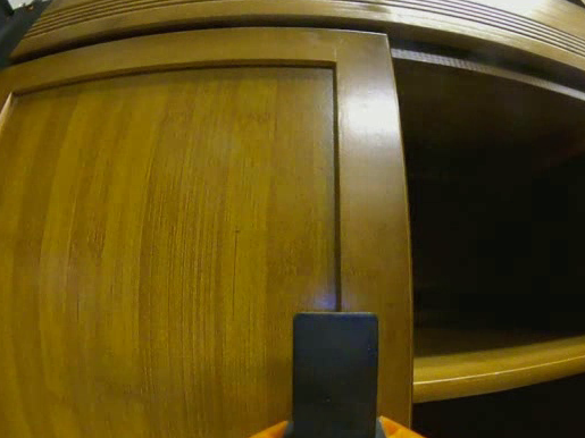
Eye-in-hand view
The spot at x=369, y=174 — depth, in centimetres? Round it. 17 centimetres
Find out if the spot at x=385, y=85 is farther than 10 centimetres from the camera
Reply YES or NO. YES
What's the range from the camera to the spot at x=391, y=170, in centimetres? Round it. 17 centimetres
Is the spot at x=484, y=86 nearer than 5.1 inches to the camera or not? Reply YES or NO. NO
